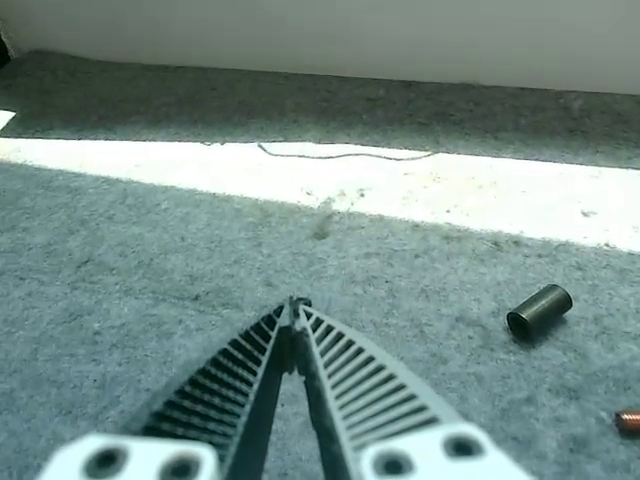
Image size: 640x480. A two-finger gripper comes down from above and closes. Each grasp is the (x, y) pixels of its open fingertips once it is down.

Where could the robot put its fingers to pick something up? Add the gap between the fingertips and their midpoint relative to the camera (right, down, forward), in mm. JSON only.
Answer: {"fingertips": [[509, 292], [566, 341]], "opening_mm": 40, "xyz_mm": [125, 44, 260]}

